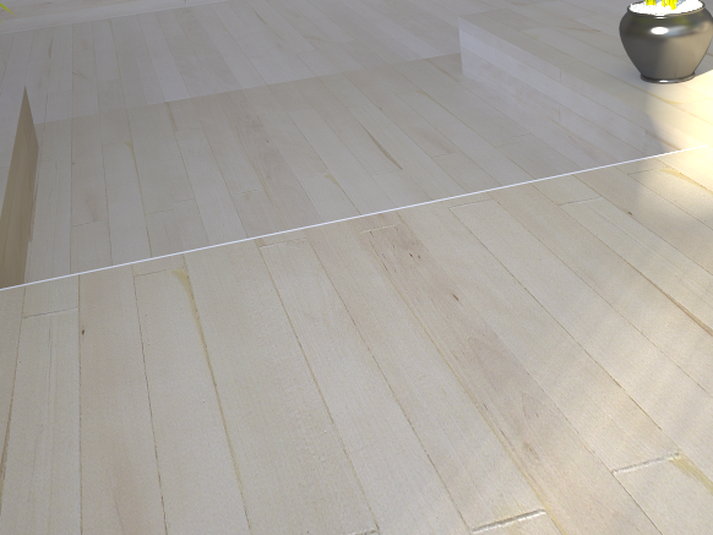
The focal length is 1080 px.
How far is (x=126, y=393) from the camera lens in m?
2.02

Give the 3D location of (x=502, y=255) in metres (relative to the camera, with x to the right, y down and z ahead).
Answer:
(0.32, -0.03, 2.36)

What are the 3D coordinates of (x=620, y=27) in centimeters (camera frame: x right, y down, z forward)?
(85, -77, 339)

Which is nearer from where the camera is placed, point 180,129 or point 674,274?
point 674,274

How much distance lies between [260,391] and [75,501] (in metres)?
0.37

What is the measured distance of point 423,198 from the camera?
344 cm

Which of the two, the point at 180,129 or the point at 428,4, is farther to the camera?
the point at 428,4

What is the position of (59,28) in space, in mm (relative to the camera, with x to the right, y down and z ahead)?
(-1887, -1517, 6879)

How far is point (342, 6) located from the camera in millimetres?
6545

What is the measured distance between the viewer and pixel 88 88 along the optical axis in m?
5.31

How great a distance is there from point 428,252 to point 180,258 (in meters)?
0.58

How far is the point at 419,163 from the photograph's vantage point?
3755 millimetres

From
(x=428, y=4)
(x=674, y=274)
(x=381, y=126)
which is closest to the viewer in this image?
(x=674, y=274)

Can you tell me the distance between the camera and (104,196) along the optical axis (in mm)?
3824

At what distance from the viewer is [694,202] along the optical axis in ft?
8.17

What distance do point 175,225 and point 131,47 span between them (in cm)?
293

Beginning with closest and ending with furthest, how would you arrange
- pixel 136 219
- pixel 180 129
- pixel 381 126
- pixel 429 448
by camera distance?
pixel 429 448 < pixel 136 219 < pixel 381 126 < pixel 180 129

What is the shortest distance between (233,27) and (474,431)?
4932 millimetres

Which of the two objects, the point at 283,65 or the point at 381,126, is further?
the point at 283,65

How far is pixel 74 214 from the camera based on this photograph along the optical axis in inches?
145

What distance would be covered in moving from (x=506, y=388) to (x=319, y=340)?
1.34 ft

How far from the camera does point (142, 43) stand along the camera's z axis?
20.3 ft

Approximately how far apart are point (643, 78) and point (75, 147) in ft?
7.50
